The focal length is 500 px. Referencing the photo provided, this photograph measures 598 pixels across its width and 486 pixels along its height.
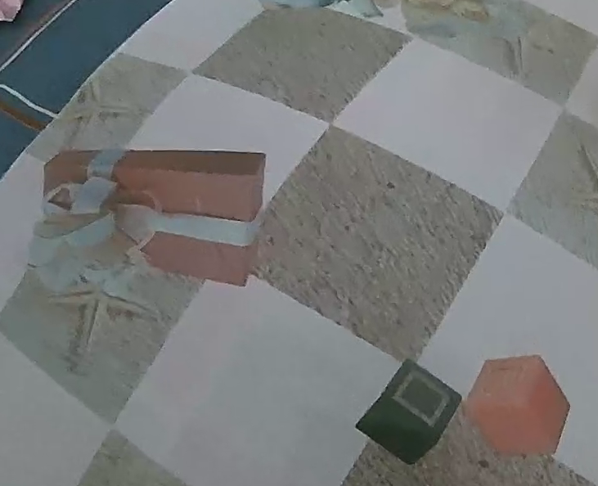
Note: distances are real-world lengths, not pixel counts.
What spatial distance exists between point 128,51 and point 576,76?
0.19 metres

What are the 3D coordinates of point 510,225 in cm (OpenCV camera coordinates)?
(6.6, -0.8, 15.1)

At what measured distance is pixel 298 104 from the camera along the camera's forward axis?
0.18 m

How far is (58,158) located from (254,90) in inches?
3.19

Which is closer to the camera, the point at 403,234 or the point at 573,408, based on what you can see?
the point at 573,408

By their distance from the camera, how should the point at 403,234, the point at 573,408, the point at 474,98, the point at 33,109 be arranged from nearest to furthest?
the point at 573,408, the point at 403,234, the point at 474,98, the point at 33,109

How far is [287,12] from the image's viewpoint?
210mm

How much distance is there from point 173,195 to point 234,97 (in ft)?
0.15

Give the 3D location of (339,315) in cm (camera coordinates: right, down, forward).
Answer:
(1.2, 2.1, 14.2)

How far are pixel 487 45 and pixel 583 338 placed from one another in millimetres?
127

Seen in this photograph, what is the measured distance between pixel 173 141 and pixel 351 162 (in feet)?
0.21

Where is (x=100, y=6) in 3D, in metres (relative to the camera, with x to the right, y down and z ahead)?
(-0.107, -0.136, 0.238)

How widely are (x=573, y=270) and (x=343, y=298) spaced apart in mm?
73

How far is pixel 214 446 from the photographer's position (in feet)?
0.42

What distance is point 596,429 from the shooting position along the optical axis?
0.12m

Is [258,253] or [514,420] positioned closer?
[514,420]

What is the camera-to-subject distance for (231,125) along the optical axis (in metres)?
0.18

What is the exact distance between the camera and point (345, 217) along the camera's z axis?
157 mm

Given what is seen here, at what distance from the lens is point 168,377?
14.0 cm

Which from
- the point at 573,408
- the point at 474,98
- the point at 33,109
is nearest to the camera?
the point at 573,408

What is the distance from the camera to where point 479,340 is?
135 millimetres

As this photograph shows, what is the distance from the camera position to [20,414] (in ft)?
0.46

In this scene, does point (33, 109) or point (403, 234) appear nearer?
point (403, 234)
